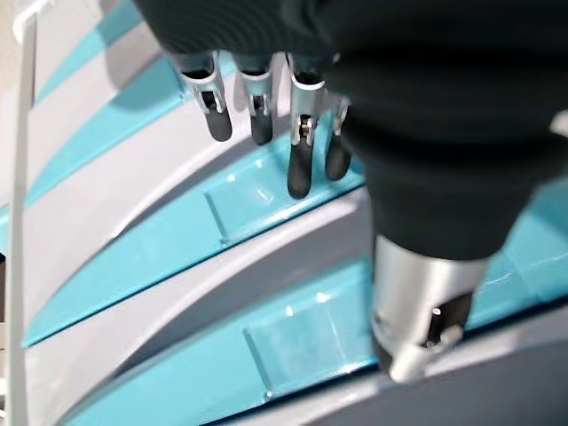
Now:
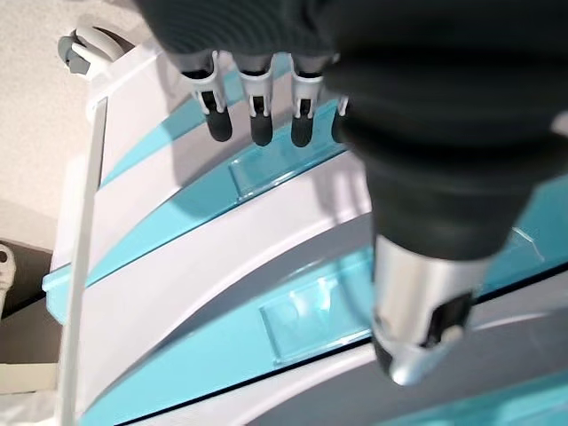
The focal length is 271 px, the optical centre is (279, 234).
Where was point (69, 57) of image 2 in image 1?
out of view
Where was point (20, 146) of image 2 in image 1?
out of view
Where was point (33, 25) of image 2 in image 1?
out of view
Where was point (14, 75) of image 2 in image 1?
out of view
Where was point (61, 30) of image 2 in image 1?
out of view
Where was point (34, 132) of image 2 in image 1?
out of view
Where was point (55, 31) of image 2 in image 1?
out of view
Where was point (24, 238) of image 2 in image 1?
out of view
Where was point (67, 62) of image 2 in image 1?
out of view
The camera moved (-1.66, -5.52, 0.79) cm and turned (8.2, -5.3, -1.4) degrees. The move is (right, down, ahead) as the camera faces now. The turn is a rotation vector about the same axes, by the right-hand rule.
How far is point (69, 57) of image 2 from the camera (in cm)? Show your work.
Match in image 1: out of view, so can't triangulate
Estimated depth ≈ 53.0 cm
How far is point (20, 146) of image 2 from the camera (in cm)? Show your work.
Match in image 1: out of view, so can't triangulate
Estimated depth ≈ 64.4 cm
